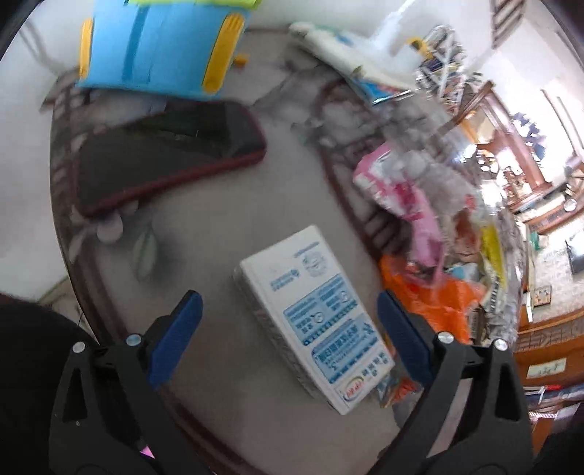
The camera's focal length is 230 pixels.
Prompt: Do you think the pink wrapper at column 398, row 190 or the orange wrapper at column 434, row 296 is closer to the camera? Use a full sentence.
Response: Between the orange wrapper at column 434, row 296 and the pink wrapper at column 398, row 190, the nearer to the camera turns out to be the orange wrapper.

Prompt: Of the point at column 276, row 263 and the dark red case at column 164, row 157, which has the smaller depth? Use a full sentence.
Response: From the camera's viewpoint, the closer of the point at column 276, row 263 and the dark red case at column 164, row 157 is the point at column 276, row 263.

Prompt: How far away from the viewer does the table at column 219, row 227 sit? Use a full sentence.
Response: As far as I can tell, the table at column 219, row 227 is 15.2 centimeters from the camera.

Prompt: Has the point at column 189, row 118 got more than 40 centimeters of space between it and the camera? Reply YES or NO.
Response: NO

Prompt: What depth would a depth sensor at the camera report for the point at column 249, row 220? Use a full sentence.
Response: The range from the camera to the point at column 249, row 220 is 16.2 centimeters.

